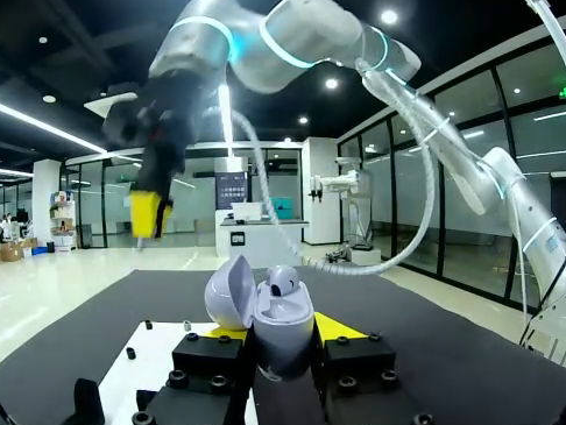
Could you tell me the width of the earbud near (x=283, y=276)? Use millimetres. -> 13 millimetres
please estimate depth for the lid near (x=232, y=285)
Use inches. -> 4 inches
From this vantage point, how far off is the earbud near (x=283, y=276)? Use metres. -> 0.11 metres
